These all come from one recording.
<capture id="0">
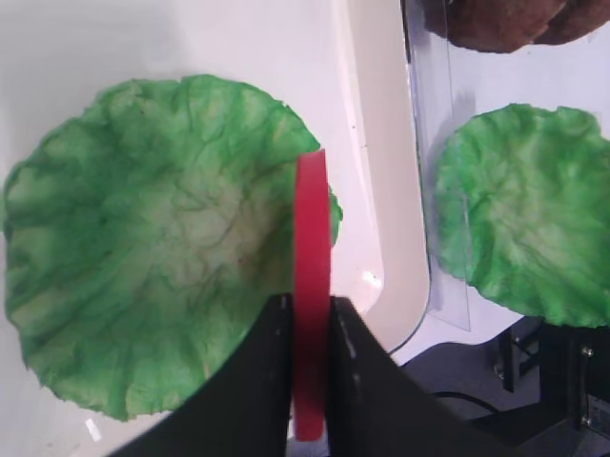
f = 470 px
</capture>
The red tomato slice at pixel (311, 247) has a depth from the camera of 11 centimeters.
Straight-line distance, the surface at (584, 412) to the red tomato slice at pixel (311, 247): 41 centimeters.
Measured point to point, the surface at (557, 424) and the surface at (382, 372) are 40 centimeters apart.
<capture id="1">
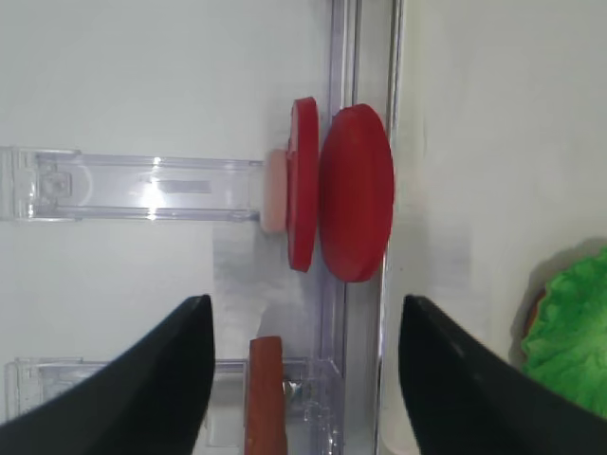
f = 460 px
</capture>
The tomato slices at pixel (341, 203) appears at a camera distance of 20 centimeters.
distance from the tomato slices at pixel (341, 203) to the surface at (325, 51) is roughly 10 centimeters
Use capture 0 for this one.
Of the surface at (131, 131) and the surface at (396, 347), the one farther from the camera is the surface at (396, 347).
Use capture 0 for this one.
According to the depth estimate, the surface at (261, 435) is 6 centimeters from the camera.
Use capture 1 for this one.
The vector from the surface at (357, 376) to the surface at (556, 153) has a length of 18 centimeters.
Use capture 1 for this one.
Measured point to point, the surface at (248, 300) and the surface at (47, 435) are 21 centimeters apart.
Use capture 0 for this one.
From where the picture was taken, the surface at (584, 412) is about 40 centimeters away.
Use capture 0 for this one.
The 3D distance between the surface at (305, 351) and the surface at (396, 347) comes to 13 centimeters.
